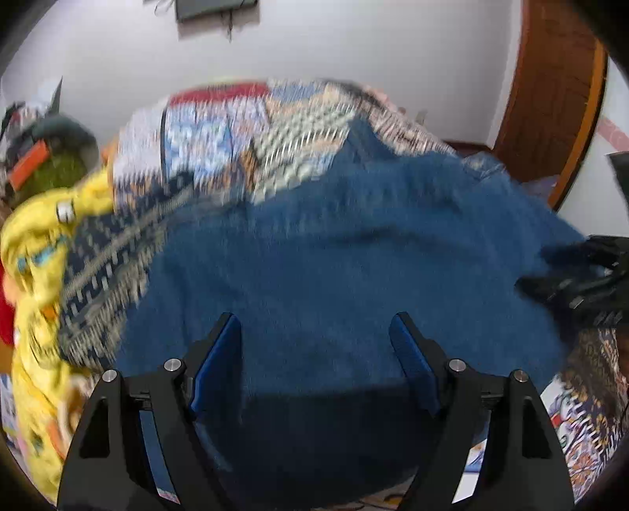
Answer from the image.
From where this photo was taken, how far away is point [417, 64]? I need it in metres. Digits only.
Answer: 1.053
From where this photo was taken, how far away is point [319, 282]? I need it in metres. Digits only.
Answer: 0.143
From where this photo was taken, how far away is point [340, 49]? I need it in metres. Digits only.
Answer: 0.949
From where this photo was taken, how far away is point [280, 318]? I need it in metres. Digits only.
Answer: 0.127
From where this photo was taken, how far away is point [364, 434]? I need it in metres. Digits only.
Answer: 0.086
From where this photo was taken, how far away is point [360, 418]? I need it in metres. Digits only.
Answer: 0.092
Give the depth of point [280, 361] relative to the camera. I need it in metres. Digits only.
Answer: 0.112
